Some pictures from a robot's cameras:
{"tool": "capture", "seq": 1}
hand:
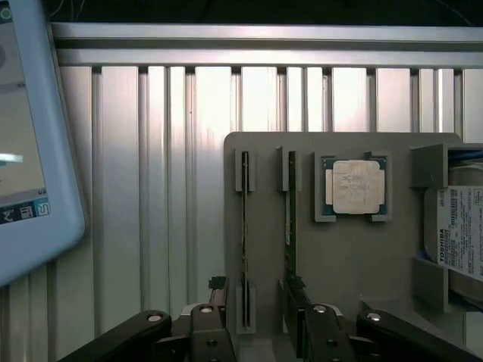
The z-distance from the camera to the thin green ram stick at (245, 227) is 246 millimeters.
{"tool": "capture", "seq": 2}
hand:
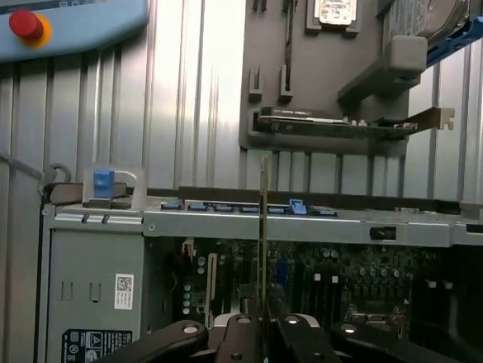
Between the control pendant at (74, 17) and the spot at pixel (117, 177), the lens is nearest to the spot at pixel (117, 177).
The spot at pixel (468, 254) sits 363 millimeters from the camera.
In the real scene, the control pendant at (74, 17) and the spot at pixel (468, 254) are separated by 516 millimeters, point to point.
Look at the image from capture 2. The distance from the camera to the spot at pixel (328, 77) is 392 millimeters.
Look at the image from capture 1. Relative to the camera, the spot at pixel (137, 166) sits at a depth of 255 millimeters.
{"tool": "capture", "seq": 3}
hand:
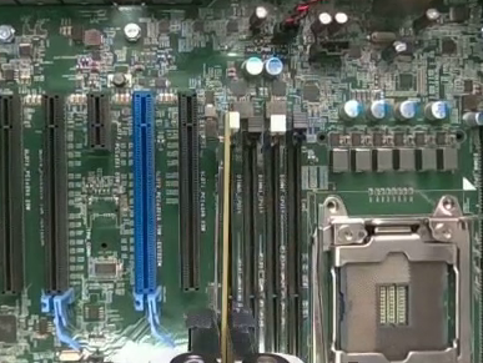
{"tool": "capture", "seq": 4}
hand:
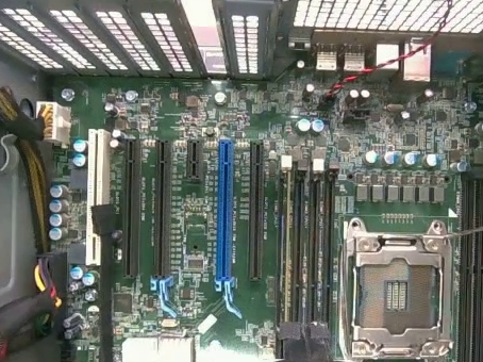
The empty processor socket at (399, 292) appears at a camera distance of 273 millimeters.
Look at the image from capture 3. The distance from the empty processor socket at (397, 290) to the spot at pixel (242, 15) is 150 millimeters.
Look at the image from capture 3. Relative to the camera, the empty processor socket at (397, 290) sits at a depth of 242 millimeters.
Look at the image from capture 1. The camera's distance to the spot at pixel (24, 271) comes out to 219 millimeters.
